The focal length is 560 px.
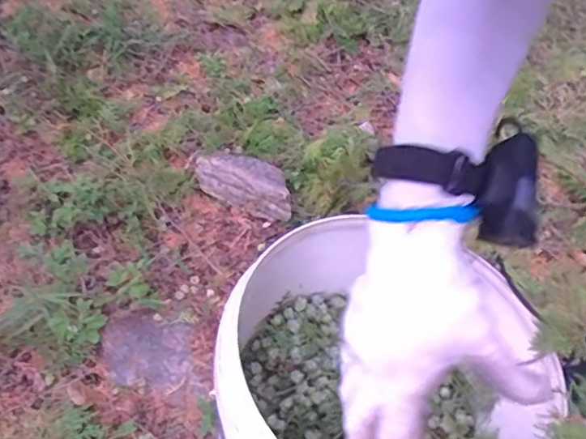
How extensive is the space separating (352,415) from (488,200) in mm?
168

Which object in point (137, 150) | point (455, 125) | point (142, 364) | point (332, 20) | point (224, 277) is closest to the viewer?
point (455, 125)

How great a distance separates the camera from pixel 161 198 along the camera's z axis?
0.989 meters

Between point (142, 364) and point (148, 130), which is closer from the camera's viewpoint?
point (142, 364)

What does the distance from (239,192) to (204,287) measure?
0.194m

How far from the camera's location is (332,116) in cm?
127.6

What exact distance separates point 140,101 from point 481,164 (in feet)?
3.160

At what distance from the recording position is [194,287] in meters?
0.909

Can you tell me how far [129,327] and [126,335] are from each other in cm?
1.5

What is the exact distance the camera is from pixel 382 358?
13.73 inches

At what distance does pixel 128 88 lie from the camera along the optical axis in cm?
119.1

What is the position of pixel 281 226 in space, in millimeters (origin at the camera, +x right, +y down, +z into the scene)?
(-20, 12, 1008)

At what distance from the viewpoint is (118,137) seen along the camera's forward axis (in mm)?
1054

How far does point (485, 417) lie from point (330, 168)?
51.2cm

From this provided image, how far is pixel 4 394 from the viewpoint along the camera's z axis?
0.762 meters

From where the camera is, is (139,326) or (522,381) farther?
(139,326)

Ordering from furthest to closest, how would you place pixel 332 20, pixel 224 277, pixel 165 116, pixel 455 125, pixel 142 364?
pixel 332 20 > pixel 165 116 > pixel 224 277 > pixel 142 364 > pixel 455 125

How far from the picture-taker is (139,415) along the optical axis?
30.15 inches

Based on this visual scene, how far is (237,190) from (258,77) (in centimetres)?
37.9

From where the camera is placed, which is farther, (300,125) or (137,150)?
(300,125)

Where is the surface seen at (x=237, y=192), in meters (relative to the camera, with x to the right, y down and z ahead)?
(-0.099, -0.049, 1.013)

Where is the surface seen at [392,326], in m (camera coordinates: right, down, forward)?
(0.063, 0.067, 0.352)

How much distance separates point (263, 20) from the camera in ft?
4.849
